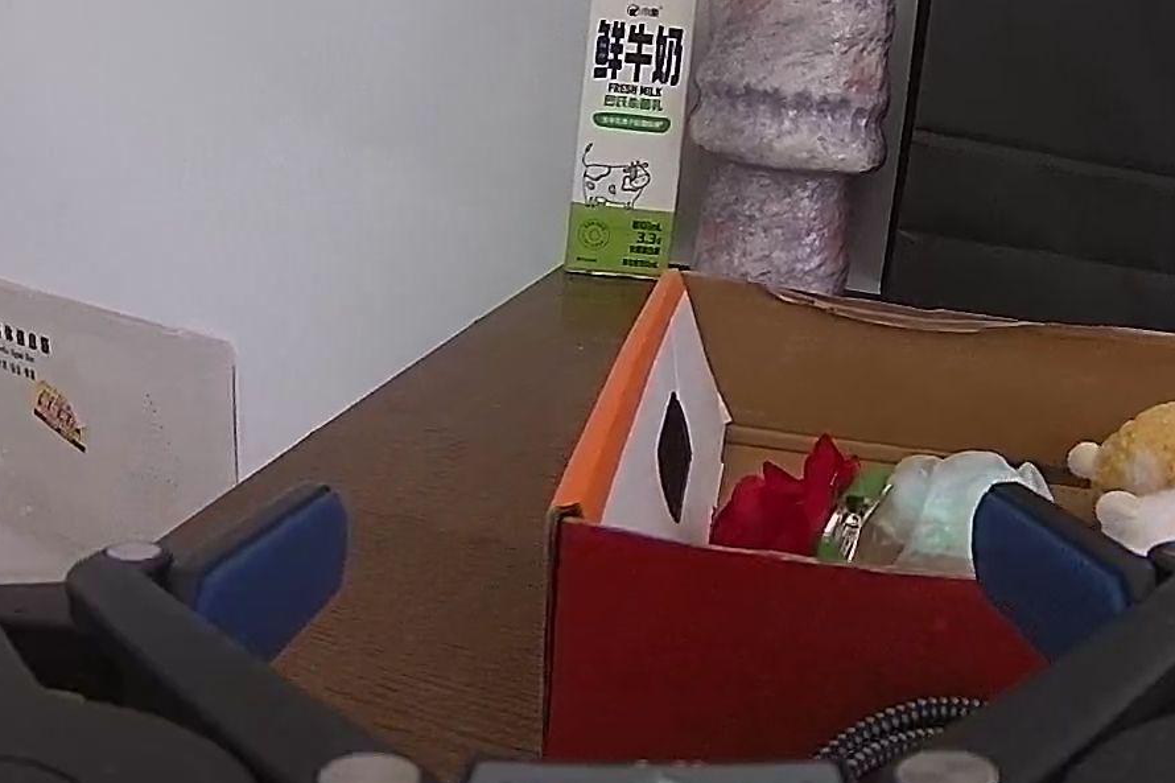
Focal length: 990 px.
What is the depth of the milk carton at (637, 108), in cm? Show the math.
Actual size ~ 6.9 cm
Edge pixels: (582, 103), (685, 113)
Size in the image = sqrt((685 - 582)**2 + (113 - 103)**2) = 103 px
Distance = focal length * actual size / size in the image = 990 * 6.9 / 103 = 66.3 cm
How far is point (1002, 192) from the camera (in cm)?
60.1
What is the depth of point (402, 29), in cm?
79.0
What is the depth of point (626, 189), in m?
0.670
